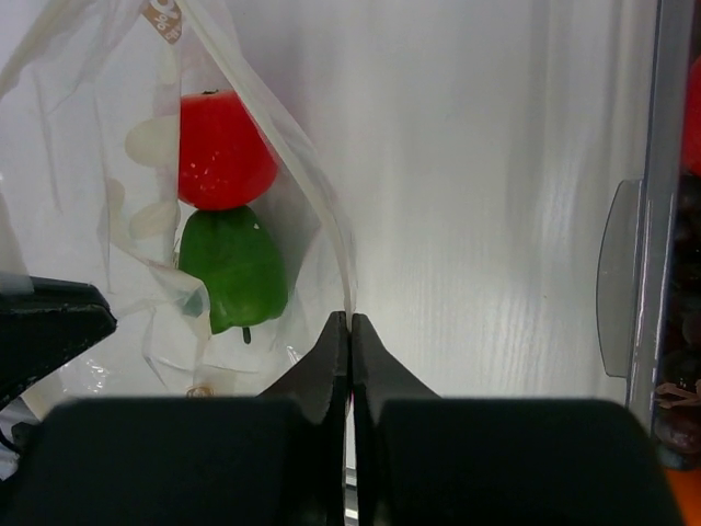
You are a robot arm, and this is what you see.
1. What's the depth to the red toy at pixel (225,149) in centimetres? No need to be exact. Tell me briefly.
The estimated depth of the red toy at pixel (225,149) from the camera is 26 centimetres.
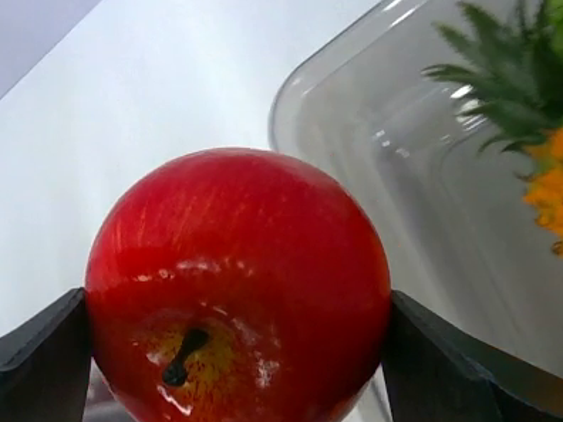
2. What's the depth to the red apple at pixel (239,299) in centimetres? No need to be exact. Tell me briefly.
The estimated depth of the red apple at pixel (239,299) from the camera is 11 centimetres.
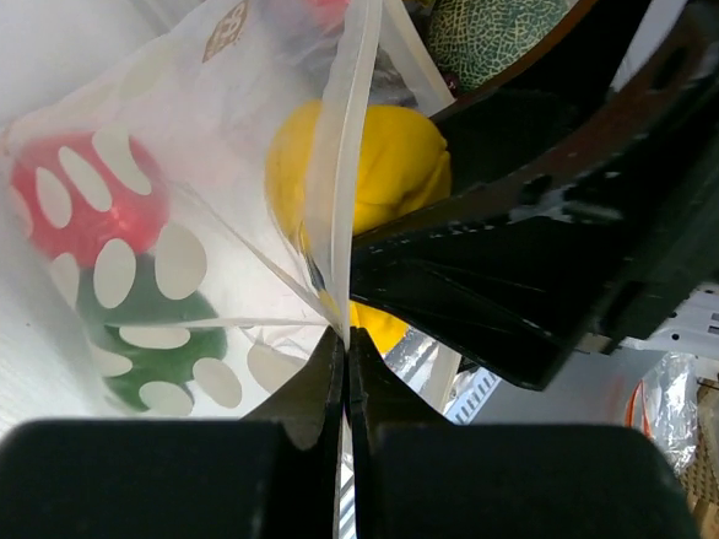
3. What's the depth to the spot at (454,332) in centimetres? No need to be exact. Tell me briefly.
The estimated depth of the spot at (454,332) from the camera is 15 centimetres.
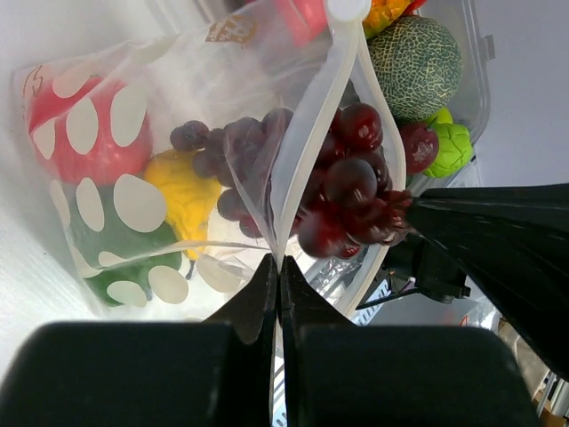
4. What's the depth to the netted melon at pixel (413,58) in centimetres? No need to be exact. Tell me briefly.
The estimated depth of the netted melon at pixel (413,58) from the camera is 36 centimetres.
